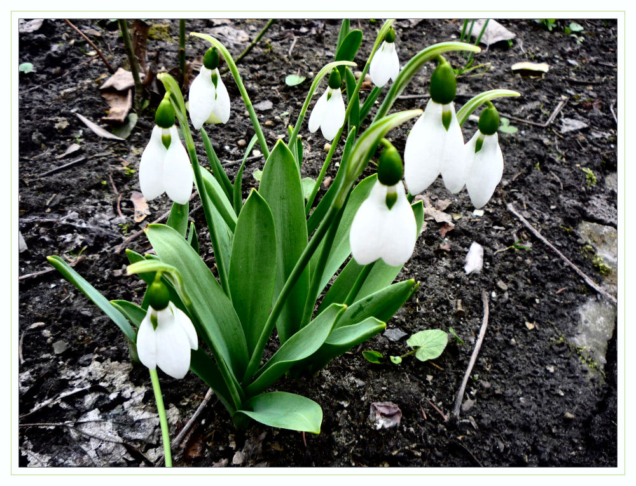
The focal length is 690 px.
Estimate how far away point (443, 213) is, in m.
0.395
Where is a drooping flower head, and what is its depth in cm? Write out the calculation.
Pixel: (437, 138)
Opposite edges: (421, 191), (444, 60)
Size in the image = √((444 - 421)² + (191 - 60)²) = 133 px
Physical size ≈ 4.0 cm
Depth = focal length · physical size / size in the image = 690 · 4.0 / 133 = 20.8 cm
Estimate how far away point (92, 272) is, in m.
0.343
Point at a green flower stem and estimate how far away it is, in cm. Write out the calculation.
Pixel: (195, 168)
Opposite edges: (168, 74), (228, 293)
Size in the image = √((228 - 168)² + (293 - 74)²) = 227 px
Physical size ≈ 7.6 cm
Depth = focal length · physical size / size in the image = 690 · 7.6 / 227 = 23.1 cm
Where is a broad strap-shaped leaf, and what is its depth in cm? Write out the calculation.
Pixel: (287, 231)
Opposite edges: (279, 140), (292, 334)
Size in the image = √((292 - 279)² + (334 - 140)²) = 194 px
Physical size ≈ 7.8 cm
Depth = focal length · physical size / size in the image = 690 · 7.8 / 194 = 27.7 cm
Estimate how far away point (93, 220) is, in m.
0.369
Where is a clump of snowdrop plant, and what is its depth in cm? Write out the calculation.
Pixel: (290, 230)
Opposite edges: (153, 389), (465, 46)
Size in the image = √((465 - 153)² + (389 - 46)²) = 464 px
Physical size ≈ 17.2 cm
Depth = focal length · physical size / size in the image = 690 · 17.2 / 464 = 25.6 cm
